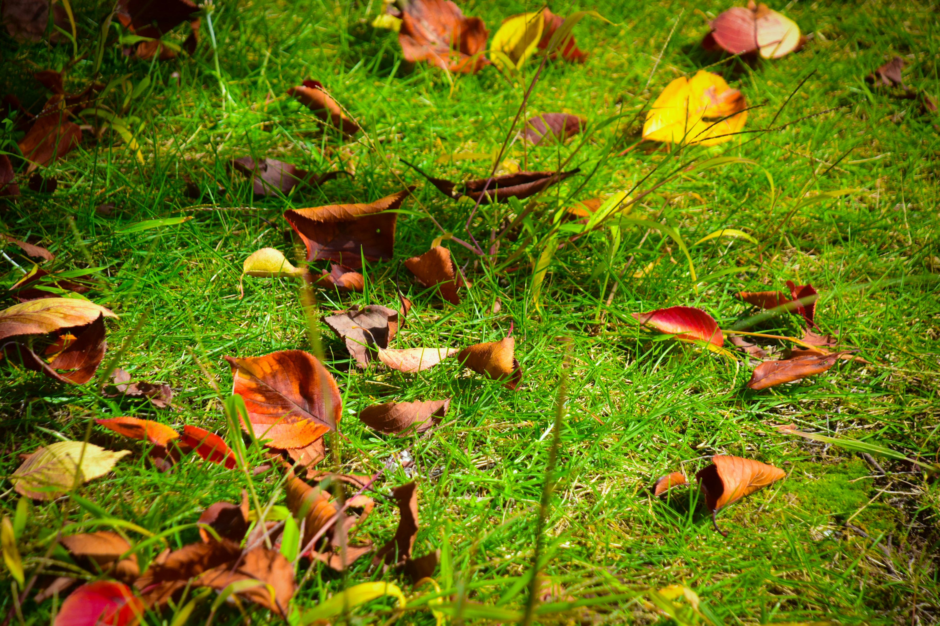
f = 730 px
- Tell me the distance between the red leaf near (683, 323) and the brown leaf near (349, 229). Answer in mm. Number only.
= 255
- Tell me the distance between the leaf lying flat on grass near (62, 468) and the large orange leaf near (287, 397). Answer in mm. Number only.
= 126
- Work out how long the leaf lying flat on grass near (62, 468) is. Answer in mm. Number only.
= 68
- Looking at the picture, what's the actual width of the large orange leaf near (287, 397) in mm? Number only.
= 60
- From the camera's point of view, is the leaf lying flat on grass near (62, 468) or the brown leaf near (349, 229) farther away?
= brown leaf
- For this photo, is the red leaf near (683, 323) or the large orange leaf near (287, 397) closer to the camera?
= large orange leaf
